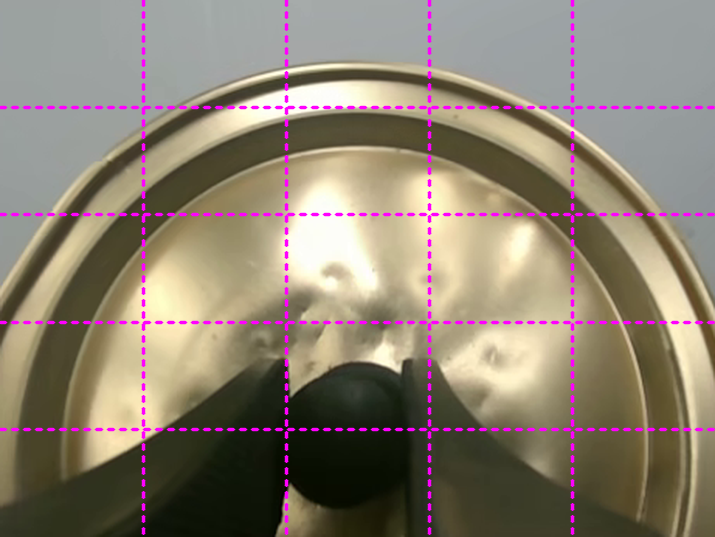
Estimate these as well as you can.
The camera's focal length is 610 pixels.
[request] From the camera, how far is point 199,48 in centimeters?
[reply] 25.6
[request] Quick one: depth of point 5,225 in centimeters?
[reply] 25.3
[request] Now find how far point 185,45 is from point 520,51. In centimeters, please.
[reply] 14.0
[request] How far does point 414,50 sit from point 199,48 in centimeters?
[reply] 9.1
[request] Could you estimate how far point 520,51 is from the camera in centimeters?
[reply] 23.5
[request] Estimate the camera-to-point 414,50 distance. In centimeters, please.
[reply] 24.0
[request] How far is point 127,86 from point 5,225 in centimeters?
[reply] 7.4
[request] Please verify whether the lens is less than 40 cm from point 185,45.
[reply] yes
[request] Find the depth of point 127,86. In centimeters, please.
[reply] 25.7
